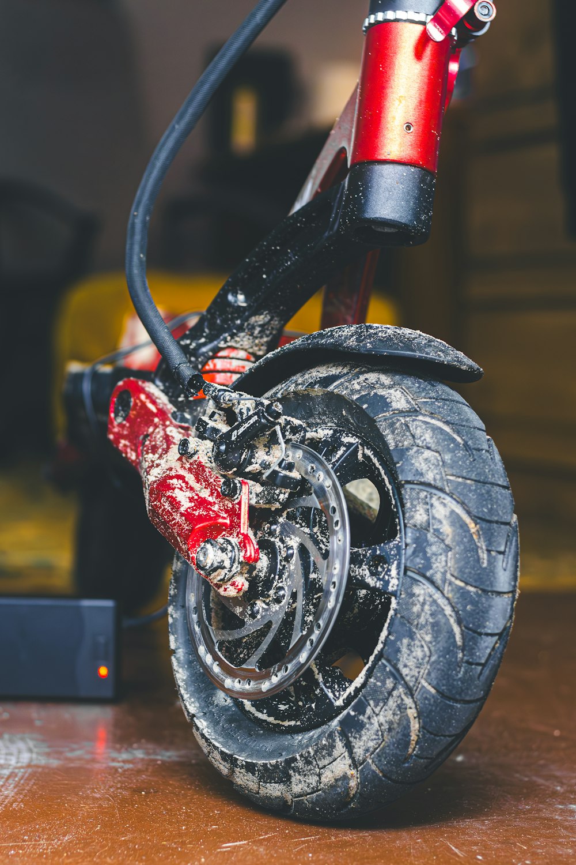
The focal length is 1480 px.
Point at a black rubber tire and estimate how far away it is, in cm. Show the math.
Location: (415, 631)
Opposite edges: (304, 818), (474, 413)
Apparent size = √((474 - 304)² + (818 - 413)²) = 439 px
True size ≈ 22.9 cm
Distance from the camera = focal length × true size / apparent size = 1480 × 22.9 / 439 = 77.2 cm
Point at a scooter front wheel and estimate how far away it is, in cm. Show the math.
Location: (356, 602)
Opposite edges: (281, 809), (436, 380)
Apparent size = √((436 - 281)² + (809 - 380)²) = 456 px
True size ≈ 24.5 cm
Distance from the camera = focal length × true size / apparent size = 1480 × 24.5 / 456 = 79.5 cm
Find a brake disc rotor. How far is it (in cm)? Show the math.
Location: (294, 598)
Opposite edges: (228, 692), (337, 479)
Apparent size = √((337 - 228)² + (692 - 479)²) = 239 px
True size ≈ 13.3 cm
Distance from the camera = focal length × true size / apparent size = 1480 × 13.3 / 239 = 82.4 cm
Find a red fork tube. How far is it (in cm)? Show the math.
Location: (396, 133)
Opposite edges: (384, 244), (410, 22)
Apparent size = √((410 - 384)² + (244 - 22)²) = 224 px
True size ≈ 12.9 cm
Distance from the camera = focal length × true size / apparent size = 1480 × 12.9 / 224 = 85.2 cm
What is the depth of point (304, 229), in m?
0.937
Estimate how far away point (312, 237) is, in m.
0.929
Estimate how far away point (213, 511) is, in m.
0.853
